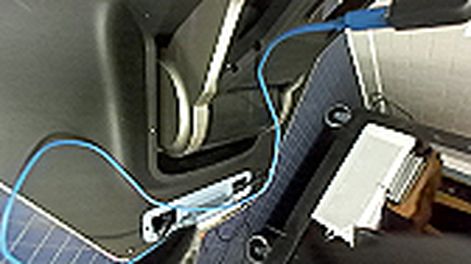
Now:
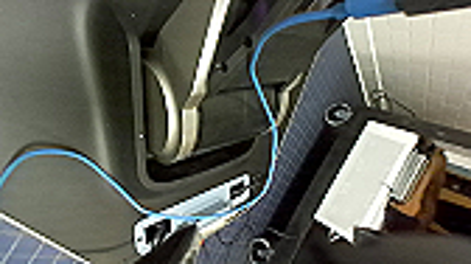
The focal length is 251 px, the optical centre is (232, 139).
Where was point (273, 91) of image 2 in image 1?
[276, 91]
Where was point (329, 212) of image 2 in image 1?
[326, 211]
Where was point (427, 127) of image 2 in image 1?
[424, 130]
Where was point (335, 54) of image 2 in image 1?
[335, 57]
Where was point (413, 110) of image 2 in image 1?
[410, 113]
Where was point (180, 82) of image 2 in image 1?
[193, 82]
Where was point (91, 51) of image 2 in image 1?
[109, 51]
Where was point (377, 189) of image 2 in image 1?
[374, 189]
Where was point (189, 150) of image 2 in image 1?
[197, 144]
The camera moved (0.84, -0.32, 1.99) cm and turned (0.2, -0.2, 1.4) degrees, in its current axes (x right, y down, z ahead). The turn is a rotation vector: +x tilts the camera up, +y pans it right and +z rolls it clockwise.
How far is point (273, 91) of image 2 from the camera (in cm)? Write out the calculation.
Match in image 1: (276, 91)
Lens distortion: small
Without the rotation = (276, 91) rotated by (-0.2, 0.2, -1.4) degrees = (276, 91)
Shift in x = 276 - 273 = 3 px, too small to triangulate
Depth ≈ 32.1 cm
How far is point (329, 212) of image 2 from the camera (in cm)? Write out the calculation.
Match in image 1: (326, 211)
Lens distortion: small
Without the rotation = (326, 211) rotated by (-0.2, 0.2, -1.4) degrees = (329, 210)
Shift in y = 210 - 212 = -2 px, too small to triangulate
Depth ≈ 114.6 cm
